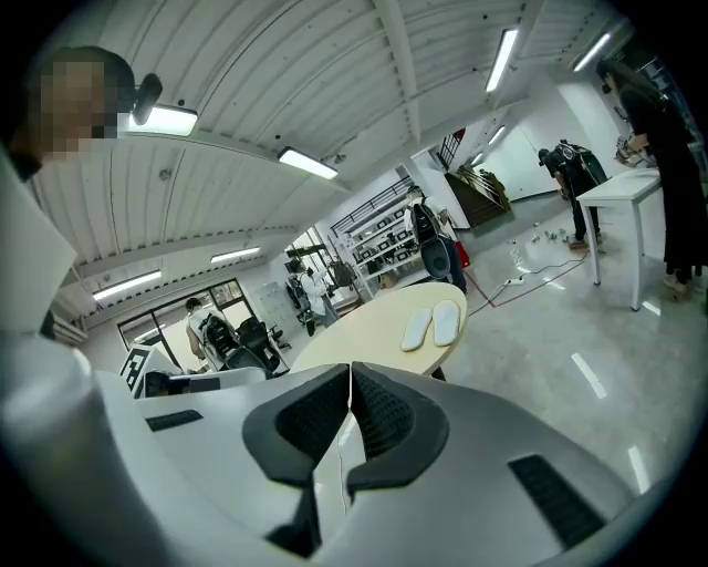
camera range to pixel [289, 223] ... 433 centimetres
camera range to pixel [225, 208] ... 226 centimetres
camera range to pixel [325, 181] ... 294 centimetres
